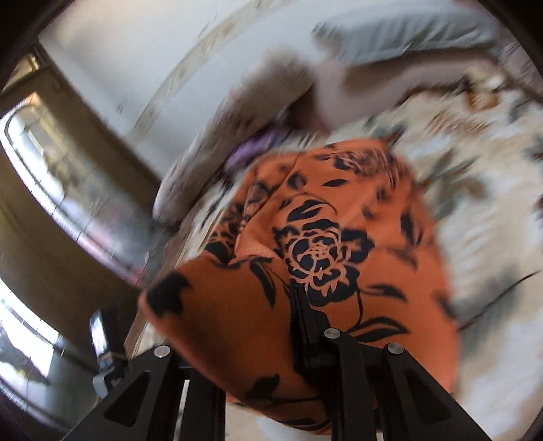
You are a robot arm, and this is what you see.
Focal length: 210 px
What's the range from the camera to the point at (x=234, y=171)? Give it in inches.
25 inches.
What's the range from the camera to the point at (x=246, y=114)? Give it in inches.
17 inches.
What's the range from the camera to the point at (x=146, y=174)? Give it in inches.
38 inches.
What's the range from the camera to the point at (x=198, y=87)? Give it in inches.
28 inches.
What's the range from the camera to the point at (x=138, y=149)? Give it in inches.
36 inches.
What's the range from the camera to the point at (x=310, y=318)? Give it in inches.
4 inches.
